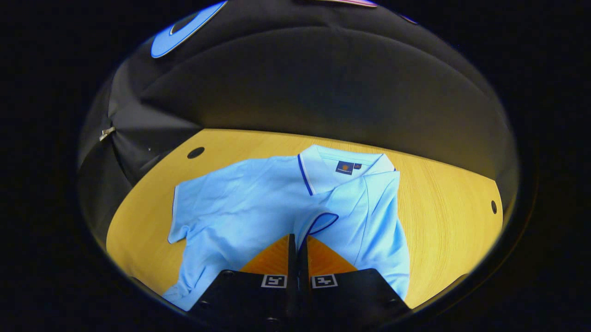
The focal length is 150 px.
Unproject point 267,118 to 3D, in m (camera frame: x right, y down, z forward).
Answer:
(-0.065, -0.131, 0.313)

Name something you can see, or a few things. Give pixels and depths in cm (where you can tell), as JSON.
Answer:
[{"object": "wooden table", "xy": [443, 212]}, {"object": "light blue polo shirt", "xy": [240, 207], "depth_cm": 19.3}]

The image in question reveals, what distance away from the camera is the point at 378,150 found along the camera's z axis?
0.28m

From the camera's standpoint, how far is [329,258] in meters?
0.09

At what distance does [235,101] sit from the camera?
0.27 meters

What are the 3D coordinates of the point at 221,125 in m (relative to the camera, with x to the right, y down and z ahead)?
(-0.214, -0.145, 0.371)

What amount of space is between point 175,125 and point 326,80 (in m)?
0.49

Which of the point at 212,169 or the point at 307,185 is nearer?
the point at 307,185

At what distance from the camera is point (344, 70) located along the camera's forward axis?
0.553 ft

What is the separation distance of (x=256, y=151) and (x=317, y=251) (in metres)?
0.25

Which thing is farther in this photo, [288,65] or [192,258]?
[288,65]

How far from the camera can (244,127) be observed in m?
0.36

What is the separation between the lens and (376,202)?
0.602 feet

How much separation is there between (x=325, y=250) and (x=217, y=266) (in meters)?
0.12

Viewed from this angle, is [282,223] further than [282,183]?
No

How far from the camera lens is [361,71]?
0.16 meters

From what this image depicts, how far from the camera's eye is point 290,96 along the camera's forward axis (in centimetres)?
24.3

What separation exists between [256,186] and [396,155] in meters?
0.28
